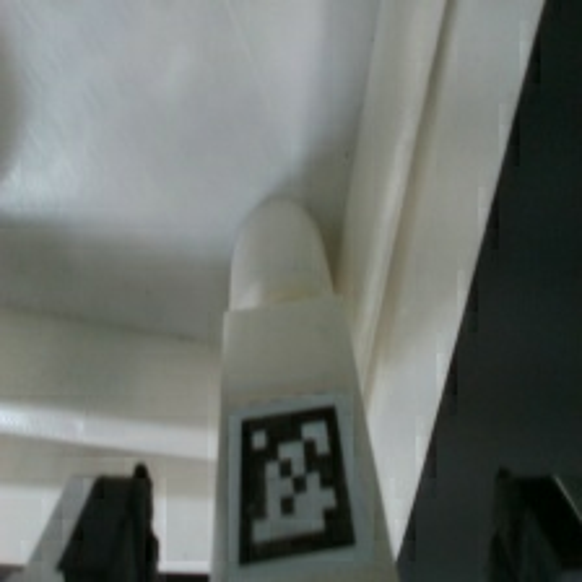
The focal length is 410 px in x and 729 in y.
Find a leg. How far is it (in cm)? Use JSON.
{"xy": [292, 391], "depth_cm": 9.3}
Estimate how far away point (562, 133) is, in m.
0.144
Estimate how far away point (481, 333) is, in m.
0.167
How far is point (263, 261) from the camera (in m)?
0.123
